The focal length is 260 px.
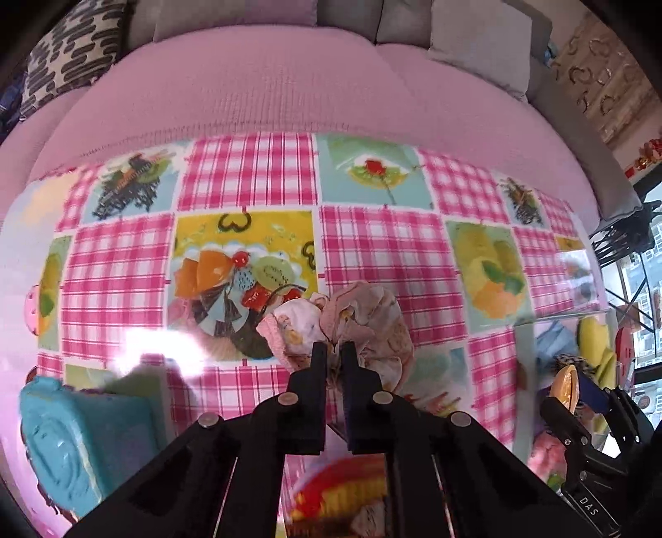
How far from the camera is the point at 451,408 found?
0.583 ft

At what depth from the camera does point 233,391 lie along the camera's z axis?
154mm

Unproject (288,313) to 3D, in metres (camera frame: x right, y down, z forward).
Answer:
(-0.020, 0.014, 0.119)

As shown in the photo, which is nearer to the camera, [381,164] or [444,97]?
[381,164]

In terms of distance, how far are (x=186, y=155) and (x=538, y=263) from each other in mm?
427

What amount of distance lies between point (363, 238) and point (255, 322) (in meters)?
0.108

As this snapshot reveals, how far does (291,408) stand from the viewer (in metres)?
0.068

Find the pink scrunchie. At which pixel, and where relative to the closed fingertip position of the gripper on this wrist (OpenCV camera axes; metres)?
(364, 327), offset (0.016, -0.015, -0.014)

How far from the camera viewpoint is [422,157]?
0.824ft

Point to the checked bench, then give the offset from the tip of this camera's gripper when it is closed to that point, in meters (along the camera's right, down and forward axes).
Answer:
[248, 178], offset (-0.070, -0.128, 0.070)

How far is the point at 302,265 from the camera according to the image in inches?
7.41

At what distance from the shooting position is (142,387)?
0.450ft

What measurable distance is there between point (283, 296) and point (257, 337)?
3.4 cm

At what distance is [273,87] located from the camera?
0.262m

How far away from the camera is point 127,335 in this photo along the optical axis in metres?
0.144

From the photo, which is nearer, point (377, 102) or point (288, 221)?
point (288, 221)

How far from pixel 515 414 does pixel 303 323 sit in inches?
9.60

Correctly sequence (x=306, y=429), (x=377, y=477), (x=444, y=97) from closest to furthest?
(x=306, y=429) → (x=377, y=477) → (x=444, y=97)

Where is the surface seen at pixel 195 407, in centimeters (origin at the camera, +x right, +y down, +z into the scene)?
(-9.4, 8.5, 14.4)
